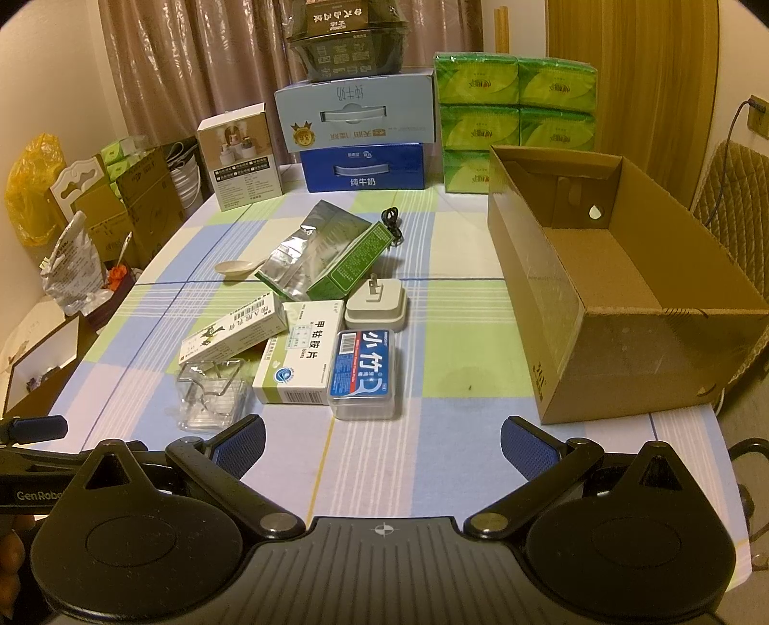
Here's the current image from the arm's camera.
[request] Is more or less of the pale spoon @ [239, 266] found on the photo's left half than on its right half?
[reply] more
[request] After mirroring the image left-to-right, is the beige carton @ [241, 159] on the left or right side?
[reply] right
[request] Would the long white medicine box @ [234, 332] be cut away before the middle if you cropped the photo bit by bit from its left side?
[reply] yes
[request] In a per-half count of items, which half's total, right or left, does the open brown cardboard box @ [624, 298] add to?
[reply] right
